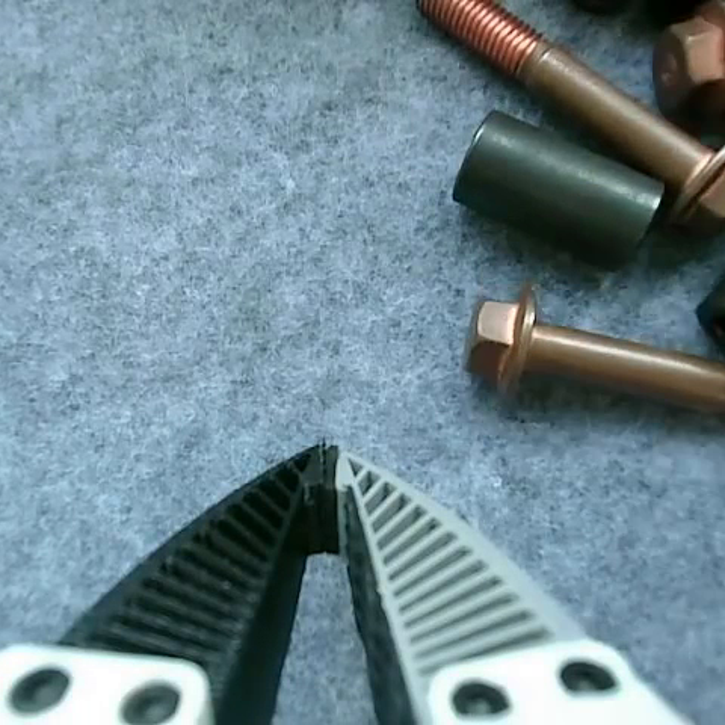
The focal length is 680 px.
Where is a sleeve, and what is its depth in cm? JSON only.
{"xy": [559, 188], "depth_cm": 15.7}
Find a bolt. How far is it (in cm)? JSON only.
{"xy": [604, 361], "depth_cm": 15.9}
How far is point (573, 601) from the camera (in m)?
0.17
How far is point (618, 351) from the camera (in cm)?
15.9
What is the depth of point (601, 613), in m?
0.16
